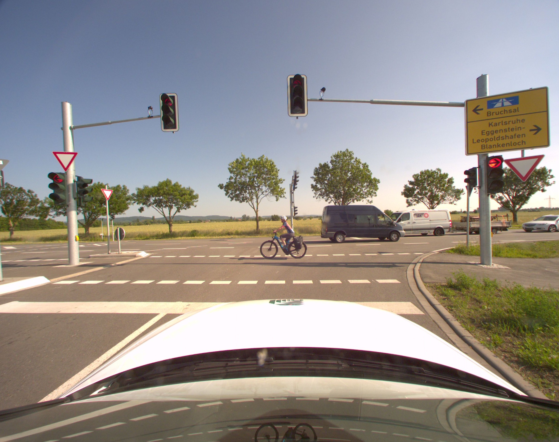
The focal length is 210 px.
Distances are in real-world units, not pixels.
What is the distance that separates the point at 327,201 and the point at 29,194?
172 feet

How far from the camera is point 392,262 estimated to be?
7.16m

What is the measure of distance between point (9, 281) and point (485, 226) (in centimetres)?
2709

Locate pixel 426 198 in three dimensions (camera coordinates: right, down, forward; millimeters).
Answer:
(22953, -3362, 33472)

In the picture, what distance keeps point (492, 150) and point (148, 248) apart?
17180 millimetres

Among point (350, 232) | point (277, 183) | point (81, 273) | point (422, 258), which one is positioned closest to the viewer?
point (81, 273)

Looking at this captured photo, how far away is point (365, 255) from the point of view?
28.5 ft

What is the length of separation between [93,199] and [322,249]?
10641mm

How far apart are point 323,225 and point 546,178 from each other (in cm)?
4485

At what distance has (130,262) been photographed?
27.4ft

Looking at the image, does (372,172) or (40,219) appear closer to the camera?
(372,172)

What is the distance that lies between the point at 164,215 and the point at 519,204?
190ft

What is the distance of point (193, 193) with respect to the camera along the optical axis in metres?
37.1

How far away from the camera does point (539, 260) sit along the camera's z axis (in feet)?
24.4

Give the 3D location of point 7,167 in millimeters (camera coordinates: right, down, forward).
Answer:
(-7110, -1327, 5390)

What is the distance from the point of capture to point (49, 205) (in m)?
33.9

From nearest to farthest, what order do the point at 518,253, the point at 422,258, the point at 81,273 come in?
the point at 81,273, the point at 422,258, the point at 518,253

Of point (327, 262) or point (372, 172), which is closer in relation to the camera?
point (327, 262)

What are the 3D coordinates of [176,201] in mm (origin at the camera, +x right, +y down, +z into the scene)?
(-16918, -2911, 32939)

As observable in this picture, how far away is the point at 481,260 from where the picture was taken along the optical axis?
22.8 ft

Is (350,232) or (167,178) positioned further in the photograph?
(167,178)

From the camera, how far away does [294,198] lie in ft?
81.6

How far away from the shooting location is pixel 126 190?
3897 cm
